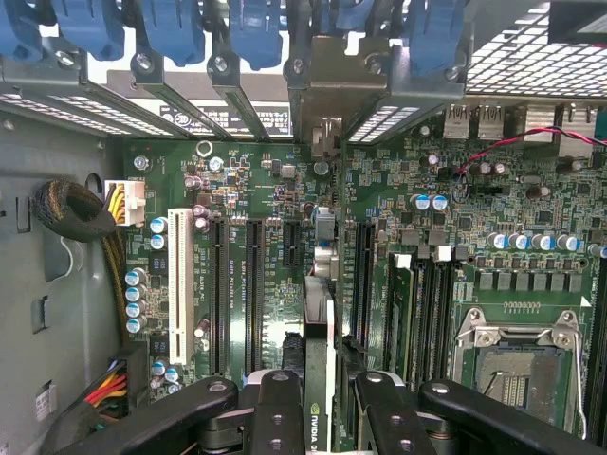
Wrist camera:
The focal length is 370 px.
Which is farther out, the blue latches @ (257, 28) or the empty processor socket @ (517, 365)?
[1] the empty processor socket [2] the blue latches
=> [1] the empty processor socket
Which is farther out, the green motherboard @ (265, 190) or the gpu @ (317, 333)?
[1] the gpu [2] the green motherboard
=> [2] the green motherboard
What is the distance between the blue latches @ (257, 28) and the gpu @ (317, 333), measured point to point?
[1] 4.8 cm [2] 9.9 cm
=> [2] 9.9 cm
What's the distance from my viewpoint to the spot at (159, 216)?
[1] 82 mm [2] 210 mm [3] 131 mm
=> [2] 210 mm
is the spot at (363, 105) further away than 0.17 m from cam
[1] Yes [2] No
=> [2] No
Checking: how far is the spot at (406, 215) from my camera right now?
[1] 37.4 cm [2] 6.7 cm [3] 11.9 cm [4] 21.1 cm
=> [4] 21.1 cm
